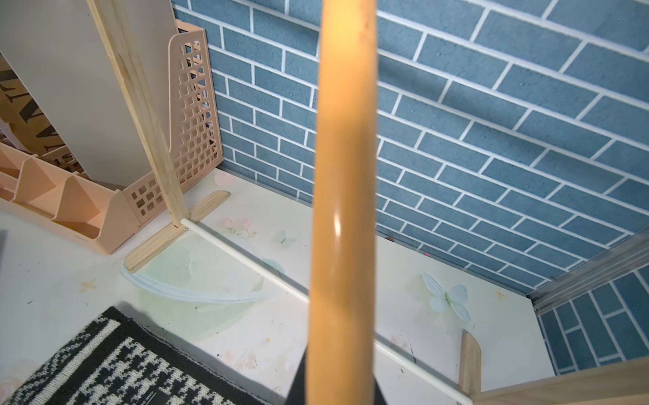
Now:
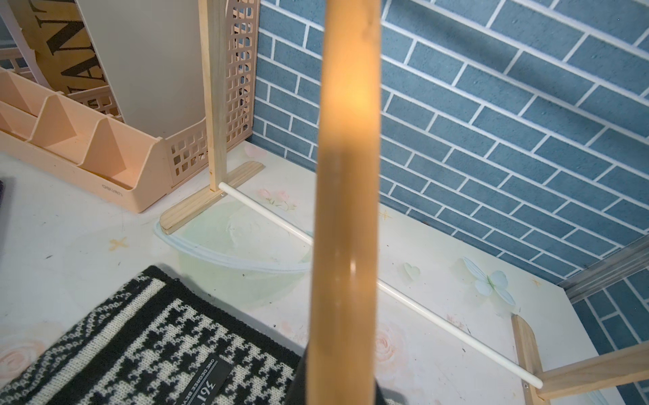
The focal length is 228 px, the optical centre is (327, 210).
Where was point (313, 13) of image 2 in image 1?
[255, 54]
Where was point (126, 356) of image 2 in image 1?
[80, 391]
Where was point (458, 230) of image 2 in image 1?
[424, 243]
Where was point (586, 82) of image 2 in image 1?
[520, 108]
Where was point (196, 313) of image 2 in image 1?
[143, 349]
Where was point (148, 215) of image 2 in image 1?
[117, 256]
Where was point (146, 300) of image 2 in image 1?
[102, 340]
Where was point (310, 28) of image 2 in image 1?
[256, 67]
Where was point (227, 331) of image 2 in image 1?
[168, 365]
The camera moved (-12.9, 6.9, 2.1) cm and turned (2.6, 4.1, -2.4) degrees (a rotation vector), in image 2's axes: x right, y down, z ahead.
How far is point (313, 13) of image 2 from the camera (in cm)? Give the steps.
Same point in image 1: (255, 54)
Lens distortion: small, but non-square pixels can throw off triangulation
Depth ~ 40.6 cm
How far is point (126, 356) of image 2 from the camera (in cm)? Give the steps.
Same point in image 1: (80, 391)
Lens distortion: small, but non-square pixels can throw off triangulation
Depth ~ 22.1 cm
